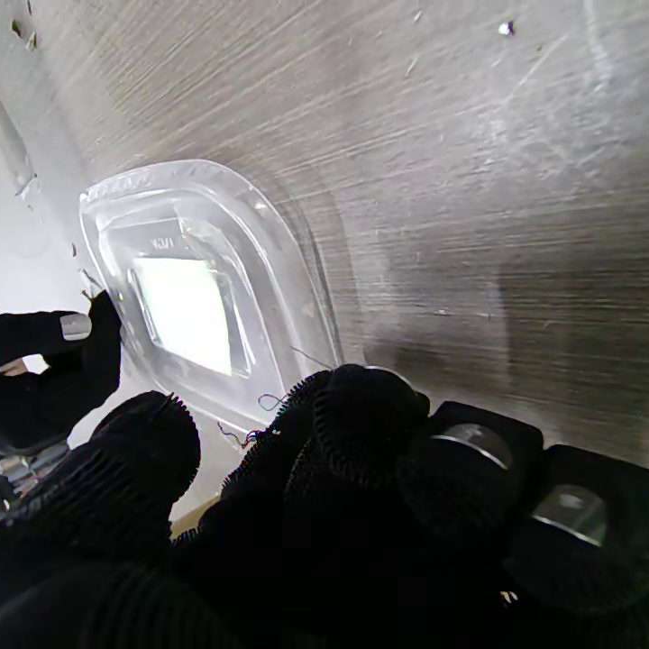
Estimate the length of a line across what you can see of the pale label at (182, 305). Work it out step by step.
Real size ≈ 5.7 cm
Edge pixels: (167, 258), (202, 365)
Size in the image = sqrt((202 - 167)^2 + (365 - 258)^2) = 113 px
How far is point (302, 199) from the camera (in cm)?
14.2
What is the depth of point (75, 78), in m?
0.214
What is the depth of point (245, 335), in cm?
20.5
